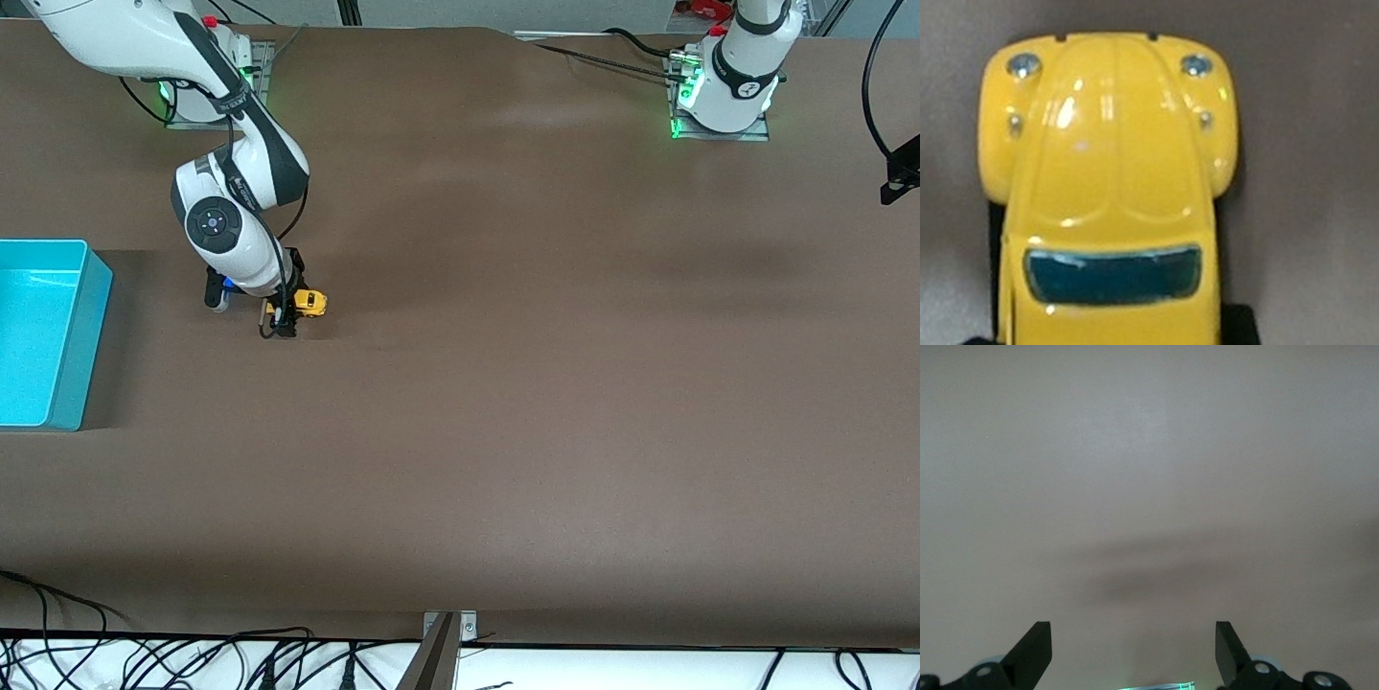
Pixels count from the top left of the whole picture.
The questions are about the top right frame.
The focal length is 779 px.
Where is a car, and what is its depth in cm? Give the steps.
Position in the image: (1105, 265)
Opposite edges: (995, 287), (1219, 287)
Size in pixels = 1219 - 995 = 224 px
Real size: about 4.0 cm
Distance = focal length * real size / size in pixels = 779 * 4.0 / 224 = 13.9 cm
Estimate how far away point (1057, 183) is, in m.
0.136
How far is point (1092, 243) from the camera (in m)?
0.134
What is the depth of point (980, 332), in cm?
16.4
